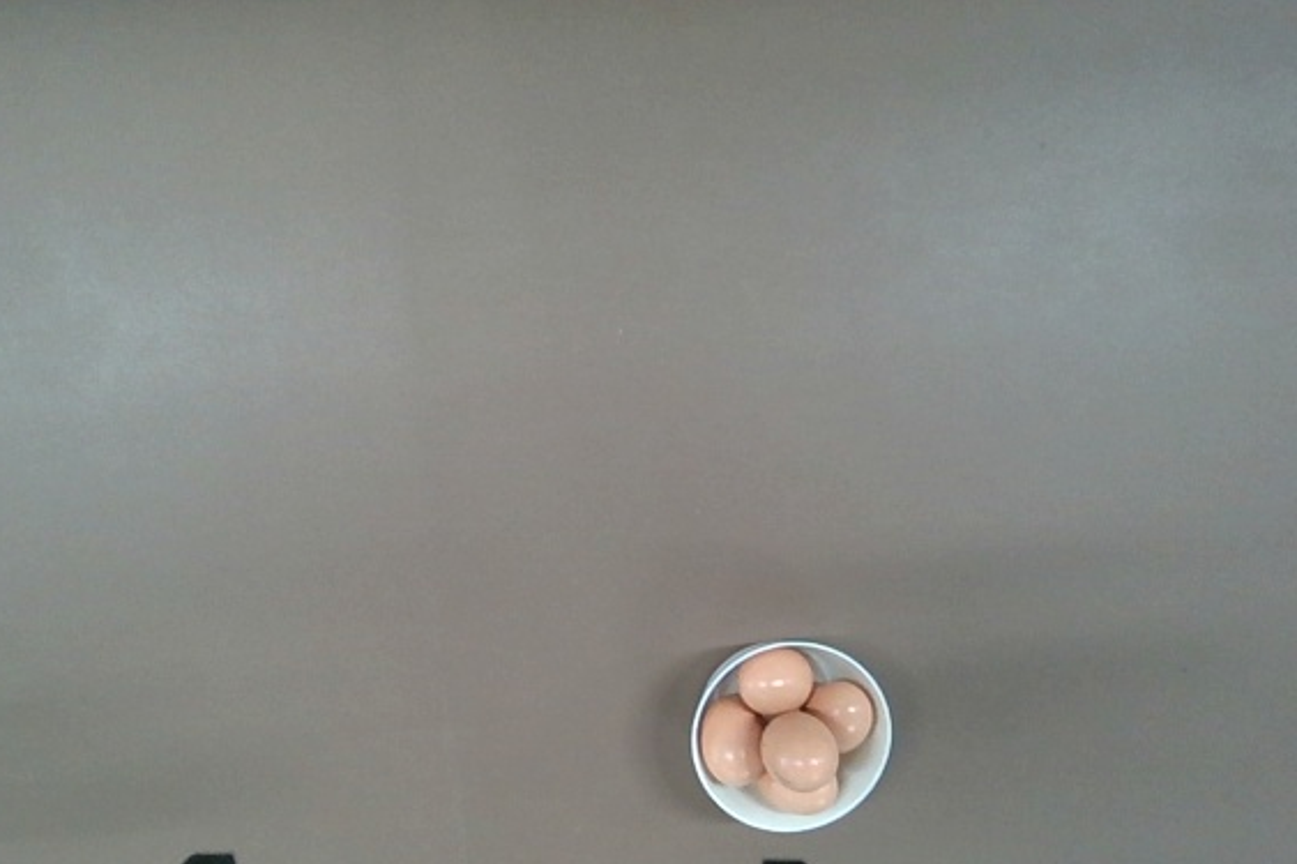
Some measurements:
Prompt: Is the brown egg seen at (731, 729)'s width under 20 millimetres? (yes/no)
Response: no

